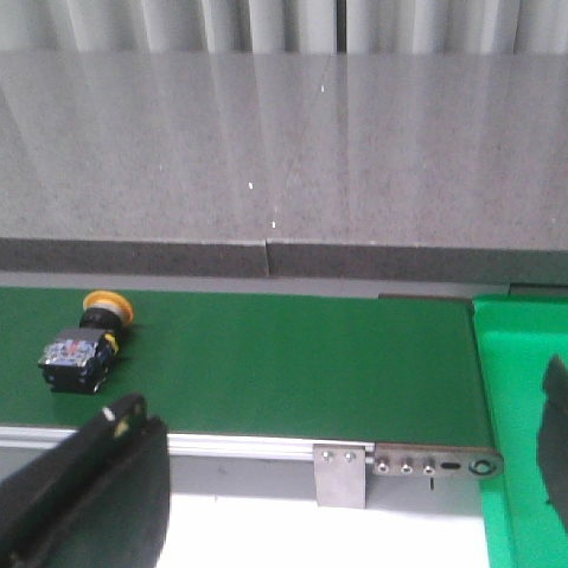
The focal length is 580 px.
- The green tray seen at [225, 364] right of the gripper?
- No.
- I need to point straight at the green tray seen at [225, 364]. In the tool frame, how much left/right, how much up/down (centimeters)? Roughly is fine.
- Left: 9 cm, then down: 15 cm.
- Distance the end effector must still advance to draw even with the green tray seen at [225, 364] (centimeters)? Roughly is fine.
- ~28 cm.
